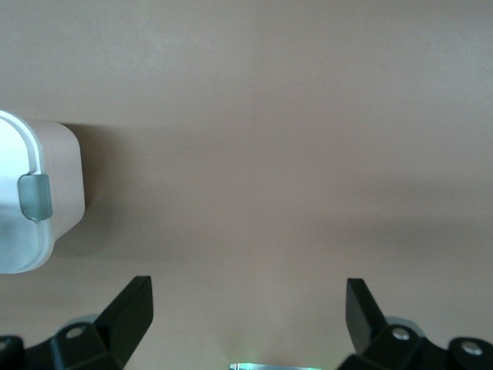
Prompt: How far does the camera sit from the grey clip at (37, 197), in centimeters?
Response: 44.5

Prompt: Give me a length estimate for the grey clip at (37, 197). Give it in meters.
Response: 0.066

